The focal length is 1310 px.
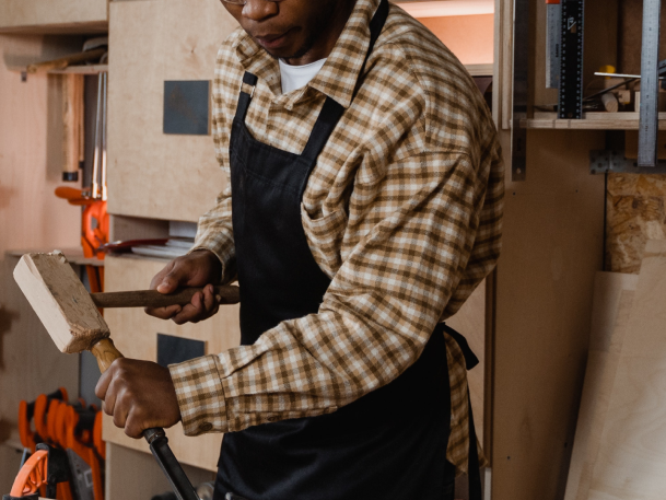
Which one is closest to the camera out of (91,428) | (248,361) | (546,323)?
(248,361)

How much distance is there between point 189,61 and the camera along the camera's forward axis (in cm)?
315

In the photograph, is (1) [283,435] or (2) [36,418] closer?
(1) [283,435]

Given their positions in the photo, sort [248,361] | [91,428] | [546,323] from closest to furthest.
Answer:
[248,361]
[546,323]
[91,428]

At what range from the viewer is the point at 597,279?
2941 millimetres

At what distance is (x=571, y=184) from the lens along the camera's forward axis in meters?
2.86

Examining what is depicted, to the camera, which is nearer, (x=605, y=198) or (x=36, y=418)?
(x=605, y=198)

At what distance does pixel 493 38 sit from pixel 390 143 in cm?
104

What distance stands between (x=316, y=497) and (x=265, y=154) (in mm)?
504

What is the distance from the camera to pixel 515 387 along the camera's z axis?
275cm

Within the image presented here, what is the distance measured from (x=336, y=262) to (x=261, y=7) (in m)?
0.37

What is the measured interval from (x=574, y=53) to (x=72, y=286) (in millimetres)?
1286

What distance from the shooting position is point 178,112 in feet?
10.4

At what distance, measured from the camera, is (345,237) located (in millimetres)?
1810

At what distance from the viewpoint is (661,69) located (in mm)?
2517

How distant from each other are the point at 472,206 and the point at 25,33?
2453 millimetres

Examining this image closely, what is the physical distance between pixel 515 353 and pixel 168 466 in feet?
4.25

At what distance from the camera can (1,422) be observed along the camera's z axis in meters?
3.93

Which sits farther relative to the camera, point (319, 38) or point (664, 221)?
point (664, 221)

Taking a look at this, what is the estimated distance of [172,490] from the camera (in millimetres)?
3474

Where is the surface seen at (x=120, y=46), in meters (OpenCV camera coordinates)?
(-0.55, -0.53, 3.34)

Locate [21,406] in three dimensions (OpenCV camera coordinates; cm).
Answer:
(-92, 46, 383)

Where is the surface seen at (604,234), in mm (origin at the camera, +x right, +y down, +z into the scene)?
(595, -35, 2973)
